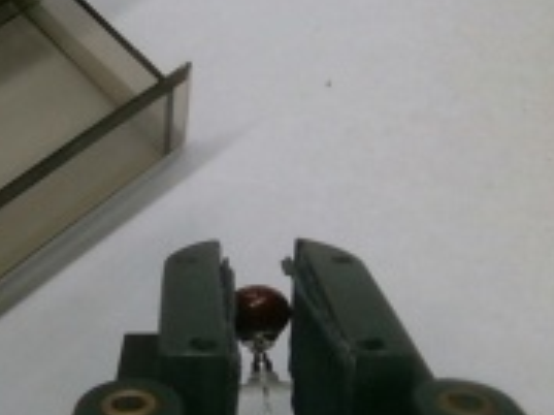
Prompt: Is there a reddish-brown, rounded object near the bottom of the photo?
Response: Yes, there is.

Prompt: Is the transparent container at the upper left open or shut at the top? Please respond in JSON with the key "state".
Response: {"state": "open"}

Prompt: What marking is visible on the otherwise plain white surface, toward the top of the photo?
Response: A small dark speck

Prompt: What's the camera's distance to the spot at column 481, row 295, in metres?
Response: 0.163 metres.

Prompt: What's the z-distance of the spot at column 499, row 240 from the camera, in metres?
Response: 0.171 metres.

Prompt: Of the spot at column 444, row 38 and the spot @ column 261, row 311, is the latter farther from the camera? (Y/N)
Response: N.

Prompt: For the log: distance between the spot at column 447, row 345 and the spot @ column 261, row 311, in metres?
Response: 0.078 metres.

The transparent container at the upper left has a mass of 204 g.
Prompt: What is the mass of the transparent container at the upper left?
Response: The mass of the transparent container is 204 g.

